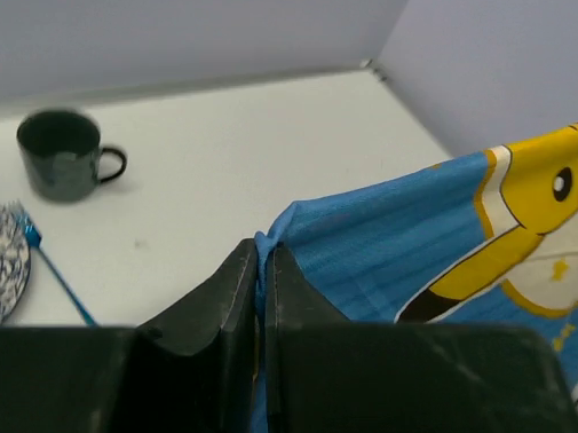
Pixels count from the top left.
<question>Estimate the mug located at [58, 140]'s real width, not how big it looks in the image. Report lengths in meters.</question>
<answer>0.096 meters wide.</answer>
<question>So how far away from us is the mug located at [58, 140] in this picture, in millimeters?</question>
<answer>It's 551 millimeters away.</answer>
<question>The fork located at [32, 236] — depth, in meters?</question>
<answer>The fork located at [32, 236] sits about 0.524 meters away.</answer>
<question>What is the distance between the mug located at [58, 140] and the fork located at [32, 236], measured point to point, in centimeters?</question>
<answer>12.1 centimeters</answer>
